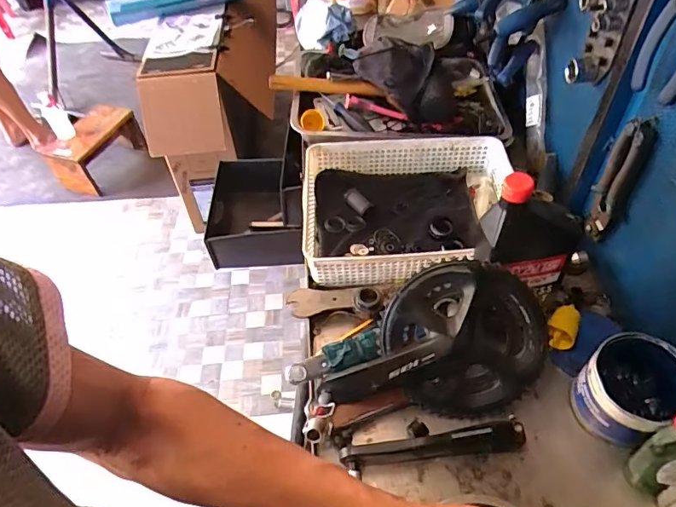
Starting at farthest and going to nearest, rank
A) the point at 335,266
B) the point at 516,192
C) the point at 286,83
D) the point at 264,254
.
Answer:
1. the point at 264,254
2. the point at 286,83
3. the point at 335,266
4. the point at 516,192

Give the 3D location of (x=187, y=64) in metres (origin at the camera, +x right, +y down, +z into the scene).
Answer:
(-0.480, -0.604, 1.541)

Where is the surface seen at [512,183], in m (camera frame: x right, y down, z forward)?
(0.177, -0.071, 0.478)

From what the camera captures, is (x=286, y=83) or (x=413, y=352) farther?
(x=286, y=83)

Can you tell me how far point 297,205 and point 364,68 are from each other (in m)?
0.409

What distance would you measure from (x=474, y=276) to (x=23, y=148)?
2.490 meters

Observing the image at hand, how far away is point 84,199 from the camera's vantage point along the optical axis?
213.8cm

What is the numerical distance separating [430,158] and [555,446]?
0.482 meters

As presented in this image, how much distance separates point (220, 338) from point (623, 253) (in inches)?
53.61

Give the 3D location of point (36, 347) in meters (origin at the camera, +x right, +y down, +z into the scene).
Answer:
(-0.183, 0.057, 0.298)

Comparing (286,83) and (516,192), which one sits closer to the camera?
(516,192)

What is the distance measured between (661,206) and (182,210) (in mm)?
1801

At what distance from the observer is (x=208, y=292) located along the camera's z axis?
178.8cm

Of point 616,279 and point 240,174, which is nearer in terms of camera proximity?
point 616,279

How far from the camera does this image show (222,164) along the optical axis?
1.358 metres

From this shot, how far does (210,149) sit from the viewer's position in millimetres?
1530

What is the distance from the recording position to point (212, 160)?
165.1cm

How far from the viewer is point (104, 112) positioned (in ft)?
7.077

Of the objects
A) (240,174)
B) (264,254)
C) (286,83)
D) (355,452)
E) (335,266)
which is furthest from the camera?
(240,174)

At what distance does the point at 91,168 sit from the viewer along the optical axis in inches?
94.18

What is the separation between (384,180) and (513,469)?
49.0 cm

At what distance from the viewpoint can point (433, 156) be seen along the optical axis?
81.9 centimetres

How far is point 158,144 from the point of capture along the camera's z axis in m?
1.559
